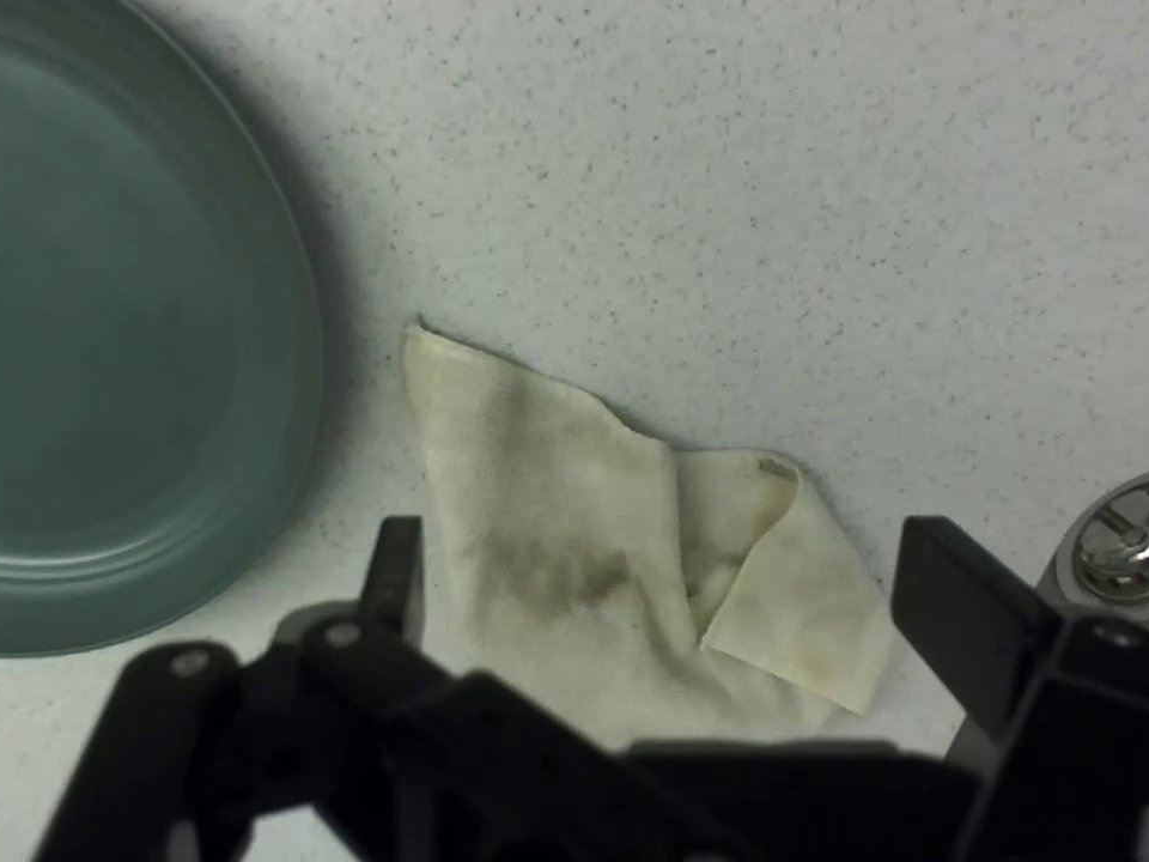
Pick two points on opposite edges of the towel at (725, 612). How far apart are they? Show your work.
Physical size ≈ 19.8 cm
Edge pixels: (438, 509), (883, 669)
Apparent size = sqrt((883 - 438)^2 + (669 - 509)^2) = 473 px
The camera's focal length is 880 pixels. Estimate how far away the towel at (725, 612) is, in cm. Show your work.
Distance from the camera = focal length * physical size / apparent size = 880 * 19.8 / 473 = 36.8 cm
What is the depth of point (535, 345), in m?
0.310
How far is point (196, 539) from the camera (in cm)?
32.8
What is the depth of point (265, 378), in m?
0.307
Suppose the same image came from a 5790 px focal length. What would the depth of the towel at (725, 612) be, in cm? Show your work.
Distance from the camera = focal length * physical size / apparent size = 5790 * 19.8 / 473 = 242.4 cm
